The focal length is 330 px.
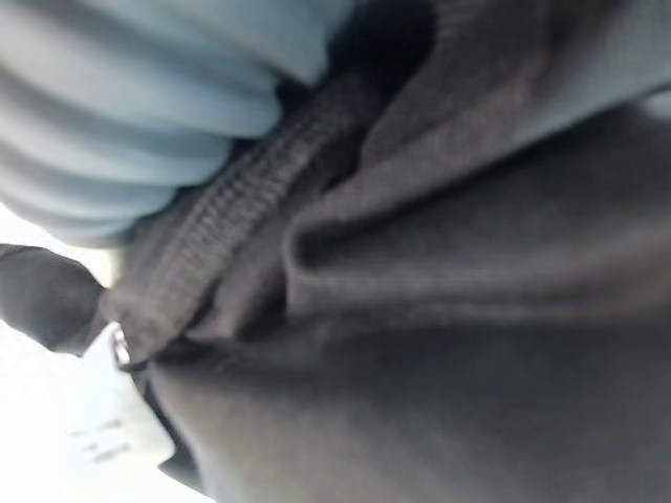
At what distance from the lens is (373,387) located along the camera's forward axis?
6.3 centimetres

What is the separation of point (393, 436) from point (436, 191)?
0.04m

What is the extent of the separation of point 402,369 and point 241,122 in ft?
0.19

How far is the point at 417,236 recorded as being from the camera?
2.41 inches

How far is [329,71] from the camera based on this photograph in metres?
0.07

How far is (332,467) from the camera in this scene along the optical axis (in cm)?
6.6

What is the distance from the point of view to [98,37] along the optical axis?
4.9 cm

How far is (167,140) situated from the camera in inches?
2.61

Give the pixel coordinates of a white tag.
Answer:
(104, 419)

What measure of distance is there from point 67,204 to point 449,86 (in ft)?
0.27

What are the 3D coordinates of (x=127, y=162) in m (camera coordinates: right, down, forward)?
(-0.038, -0.021, 0.066)

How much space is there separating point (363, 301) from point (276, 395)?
1.12 inches

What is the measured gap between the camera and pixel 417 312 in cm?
6.4

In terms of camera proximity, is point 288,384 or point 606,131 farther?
point 288,384

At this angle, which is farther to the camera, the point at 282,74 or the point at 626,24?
the point at 282,74

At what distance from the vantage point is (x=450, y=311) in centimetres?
6.1

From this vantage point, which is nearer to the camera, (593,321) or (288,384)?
(593,321)

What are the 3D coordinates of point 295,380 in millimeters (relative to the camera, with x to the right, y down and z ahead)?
(-5, 25, 72)
